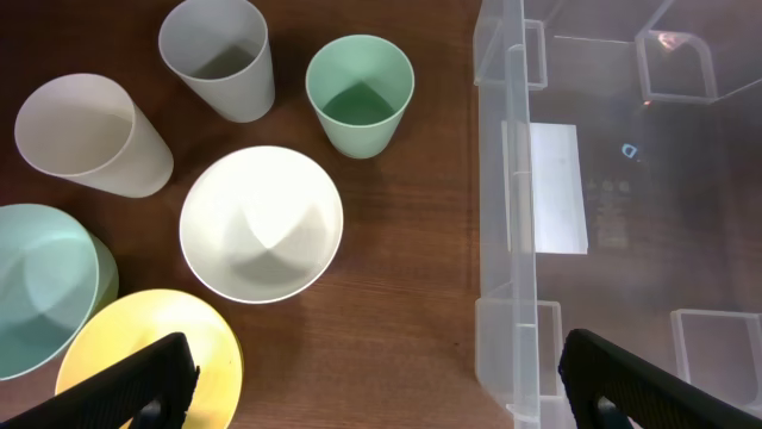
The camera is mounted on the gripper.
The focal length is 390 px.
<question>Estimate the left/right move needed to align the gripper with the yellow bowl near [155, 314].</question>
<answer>169 mm left, roughly.</answer>
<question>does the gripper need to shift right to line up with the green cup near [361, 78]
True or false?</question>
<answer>False.</answer>
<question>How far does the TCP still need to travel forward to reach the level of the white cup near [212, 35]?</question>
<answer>About 280 mm, forward only.</answer>
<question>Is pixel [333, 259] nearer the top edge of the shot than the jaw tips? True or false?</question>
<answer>True.</answer>
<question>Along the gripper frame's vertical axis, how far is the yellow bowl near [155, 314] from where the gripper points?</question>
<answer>The gripper should go 120 mm down.</answer>
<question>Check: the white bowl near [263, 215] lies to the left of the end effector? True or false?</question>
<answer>True.</answer>
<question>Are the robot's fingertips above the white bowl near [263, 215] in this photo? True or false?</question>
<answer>False.</answer>
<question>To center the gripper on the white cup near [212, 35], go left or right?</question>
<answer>I'm going with left.</answer>
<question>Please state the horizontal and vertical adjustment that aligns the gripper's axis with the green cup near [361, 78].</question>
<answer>It's 18 mm left and 32 mm up in the gripper's frame.</answer>
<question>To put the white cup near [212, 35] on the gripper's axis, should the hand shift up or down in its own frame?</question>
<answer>To aim directly at the white cup near [212, 35], the end effector must shift, in its own frame, up.</answer>
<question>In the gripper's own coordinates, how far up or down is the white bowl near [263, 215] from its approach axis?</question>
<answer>You'd move 73 mm down.</answer>
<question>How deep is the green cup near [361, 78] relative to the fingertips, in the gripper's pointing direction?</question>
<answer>277 mm forward.</answer>
